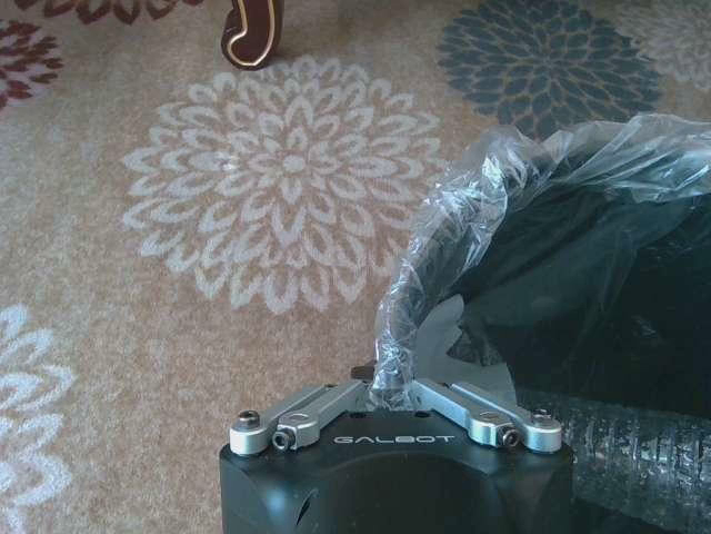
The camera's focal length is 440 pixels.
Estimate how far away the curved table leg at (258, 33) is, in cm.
66.4
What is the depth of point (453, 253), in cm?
17.6
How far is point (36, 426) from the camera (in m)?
0.433
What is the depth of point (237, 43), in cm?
65.0
